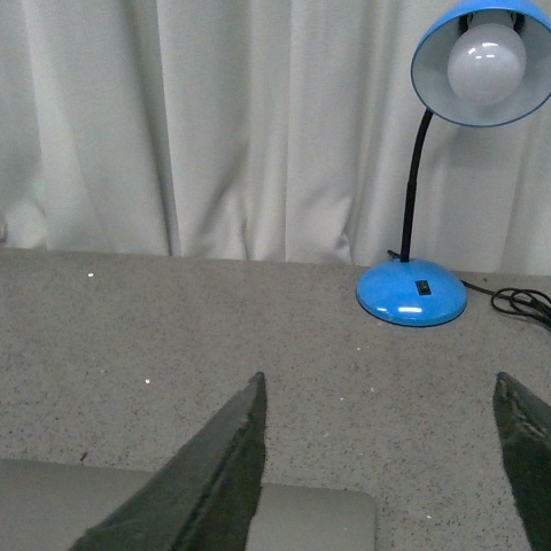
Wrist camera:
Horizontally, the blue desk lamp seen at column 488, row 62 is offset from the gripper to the right.
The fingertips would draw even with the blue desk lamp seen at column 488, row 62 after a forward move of 31.1 cm.
